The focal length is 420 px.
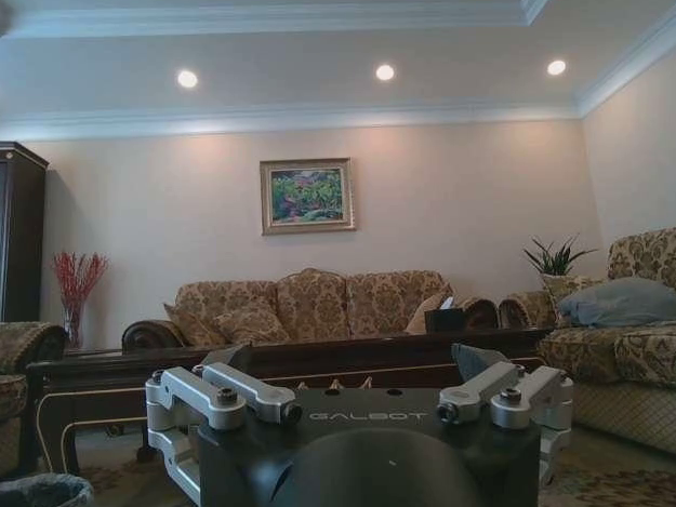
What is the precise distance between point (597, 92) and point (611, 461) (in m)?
3.161

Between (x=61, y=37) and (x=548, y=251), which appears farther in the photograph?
(x=548, y=251)

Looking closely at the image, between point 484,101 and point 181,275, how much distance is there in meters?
2.918

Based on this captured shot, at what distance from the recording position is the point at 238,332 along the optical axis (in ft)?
8.671

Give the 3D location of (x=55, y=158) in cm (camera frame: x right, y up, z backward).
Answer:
(-227.1, 76.7, -334.2)

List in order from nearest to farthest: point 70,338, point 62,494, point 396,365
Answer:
point 62,494 < point 396,365 < point 70,338

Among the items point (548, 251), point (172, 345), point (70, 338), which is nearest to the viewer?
point (172, 345)

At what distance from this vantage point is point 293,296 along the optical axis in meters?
3.011

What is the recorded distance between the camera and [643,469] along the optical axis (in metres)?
1.369

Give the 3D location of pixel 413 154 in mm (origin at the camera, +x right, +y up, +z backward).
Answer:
(636, 838, -3567)

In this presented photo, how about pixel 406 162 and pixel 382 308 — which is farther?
pixel 406 162

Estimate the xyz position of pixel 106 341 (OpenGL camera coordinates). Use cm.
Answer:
(-171.3, -64.9, -308.5)

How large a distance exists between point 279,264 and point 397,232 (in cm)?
97.7

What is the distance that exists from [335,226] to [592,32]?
2251 mm

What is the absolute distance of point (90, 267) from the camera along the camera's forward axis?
3.131m

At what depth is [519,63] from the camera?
10.442 feet

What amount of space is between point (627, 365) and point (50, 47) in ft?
11.443

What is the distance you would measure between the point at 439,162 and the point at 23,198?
320.2 cm

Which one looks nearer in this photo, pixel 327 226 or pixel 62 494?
pixel 62 494

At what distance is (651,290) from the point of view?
1836 mm

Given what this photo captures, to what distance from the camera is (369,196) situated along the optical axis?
3.471 m

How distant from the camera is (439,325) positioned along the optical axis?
4.959ft

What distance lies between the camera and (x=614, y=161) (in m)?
3.370
